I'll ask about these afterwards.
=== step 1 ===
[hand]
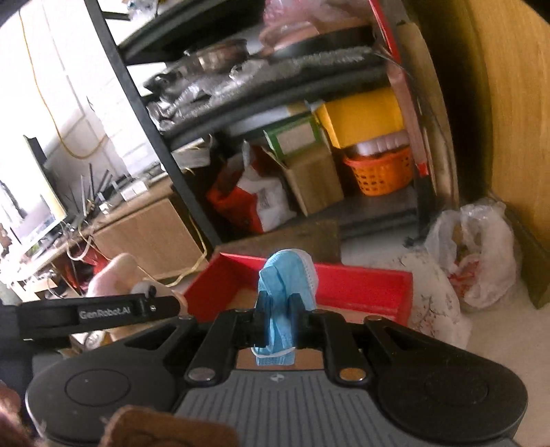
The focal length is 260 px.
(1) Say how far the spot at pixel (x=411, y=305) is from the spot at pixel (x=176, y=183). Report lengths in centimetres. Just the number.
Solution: 54.9
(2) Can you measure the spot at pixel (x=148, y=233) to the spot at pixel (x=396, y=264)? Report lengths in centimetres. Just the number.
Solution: 65.1
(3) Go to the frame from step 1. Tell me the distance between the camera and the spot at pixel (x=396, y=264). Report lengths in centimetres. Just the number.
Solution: 32.1
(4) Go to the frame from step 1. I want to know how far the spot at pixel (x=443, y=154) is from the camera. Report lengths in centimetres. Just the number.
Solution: 46.7
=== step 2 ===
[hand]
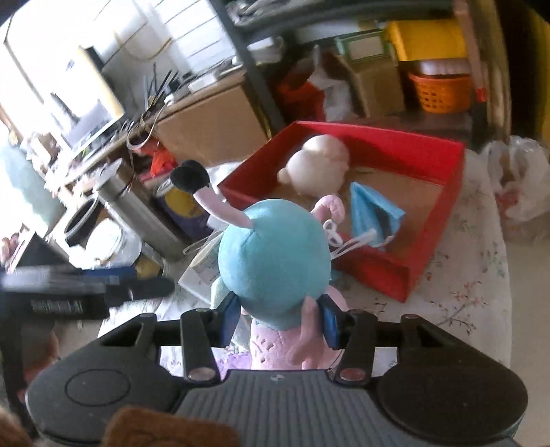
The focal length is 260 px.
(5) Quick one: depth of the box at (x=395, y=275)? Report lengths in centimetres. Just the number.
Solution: 18.9
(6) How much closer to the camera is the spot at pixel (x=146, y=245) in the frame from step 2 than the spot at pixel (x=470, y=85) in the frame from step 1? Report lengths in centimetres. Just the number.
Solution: 5.9
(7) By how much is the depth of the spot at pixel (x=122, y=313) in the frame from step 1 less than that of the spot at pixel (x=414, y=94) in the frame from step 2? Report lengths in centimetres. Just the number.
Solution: 46.6
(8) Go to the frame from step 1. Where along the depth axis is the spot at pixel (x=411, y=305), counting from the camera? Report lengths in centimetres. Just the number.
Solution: 26.4
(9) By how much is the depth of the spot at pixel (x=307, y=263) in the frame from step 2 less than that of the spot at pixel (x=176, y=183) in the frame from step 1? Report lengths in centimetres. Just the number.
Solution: 46.4
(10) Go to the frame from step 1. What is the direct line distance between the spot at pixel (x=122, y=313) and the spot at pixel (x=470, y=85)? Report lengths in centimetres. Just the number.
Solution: 78.6
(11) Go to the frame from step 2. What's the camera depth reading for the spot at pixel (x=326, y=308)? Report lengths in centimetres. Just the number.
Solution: 10.5
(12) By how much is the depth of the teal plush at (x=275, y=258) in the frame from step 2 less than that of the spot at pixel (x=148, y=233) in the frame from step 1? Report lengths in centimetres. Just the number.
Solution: 57.7
